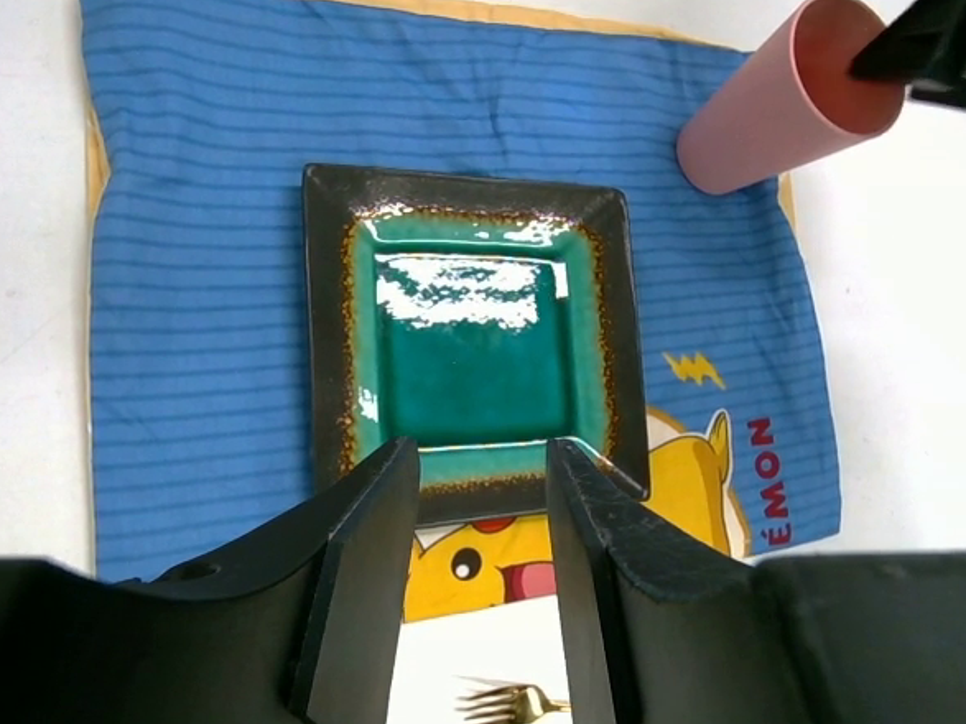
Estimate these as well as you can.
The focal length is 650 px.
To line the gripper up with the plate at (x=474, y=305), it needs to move 1.1 cm left.
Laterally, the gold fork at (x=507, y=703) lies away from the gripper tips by 0.8 cm right.
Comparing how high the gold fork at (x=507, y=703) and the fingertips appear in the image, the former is lower.
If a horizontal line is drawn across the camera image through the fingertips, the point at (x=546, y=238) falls above it.
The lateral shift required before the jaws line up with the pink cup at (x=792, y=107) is 17.0 cm right.
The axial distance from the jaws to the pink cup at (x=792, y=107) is 26.4 cm.
